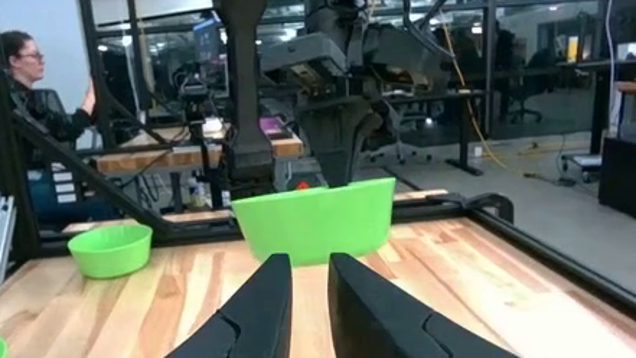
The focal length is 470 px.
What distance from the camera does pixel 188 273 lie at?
63.8 centimetres

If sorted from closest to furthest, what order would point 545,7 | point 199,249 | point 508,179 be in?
point 199,249
point 508,179
point 545,7

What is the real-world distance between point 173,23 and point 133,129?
8.788 feet

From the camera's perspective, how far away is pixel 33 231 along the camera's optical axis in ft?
2.338

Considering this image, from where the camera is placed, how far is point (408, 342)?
65mm

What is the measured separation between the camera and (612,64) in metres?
3.426

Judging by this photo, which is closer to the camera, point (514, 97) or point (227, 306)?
point (227, 306)

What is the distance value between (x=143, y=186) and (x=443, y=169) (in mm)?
3160

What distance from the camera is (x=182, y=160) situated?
64.69 inches

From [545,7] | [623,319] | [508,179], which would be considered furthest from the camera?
[545,7]

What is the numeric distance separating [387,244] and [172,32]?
13.515ft

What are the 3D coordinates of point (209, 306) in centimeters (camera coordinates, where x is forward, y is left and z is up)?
(53.9, 12.8, -15.1)

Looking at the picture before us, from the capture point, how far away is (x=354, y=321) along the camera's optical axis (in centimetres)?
8.3

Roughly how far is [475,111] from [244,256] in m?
4.352

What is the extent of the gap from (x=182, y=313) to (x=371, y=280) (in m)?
0.488

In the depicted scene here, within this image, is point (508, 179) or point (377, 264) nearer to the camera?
point (377, 264)

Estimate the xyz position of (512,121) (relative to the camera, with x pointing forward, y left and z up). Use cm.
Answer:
(470.0, -184.8, 54.0)

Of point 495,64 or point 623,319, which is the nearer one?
point 623,319

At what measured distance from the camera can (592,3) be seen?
179.14 inches

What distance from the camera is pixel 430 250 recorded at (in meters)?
0.684

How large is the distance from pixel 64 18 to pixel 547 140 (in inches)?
167.40

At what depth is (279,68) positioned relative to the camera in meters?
0.339

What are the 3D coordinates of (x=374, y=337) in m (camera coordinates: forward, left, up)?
(0.073, -0.009, -0.025)
